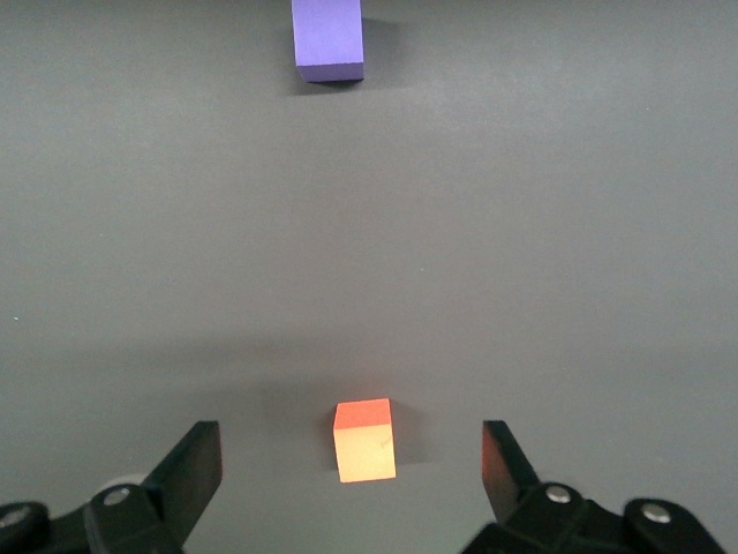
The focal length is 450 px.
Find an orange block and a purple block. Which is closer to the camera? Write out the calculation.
Orange block: at (366, 441), depth ≈ 46.9 cm
Purple block: at (329, 39), depth ≈ 39.8 cm
Compare the depths: 39.8 < 46.9
Closer: purple block
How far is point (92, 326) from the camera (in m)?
0.51
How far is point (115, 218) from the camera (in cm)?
48.3
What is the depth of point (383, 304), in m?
0.50
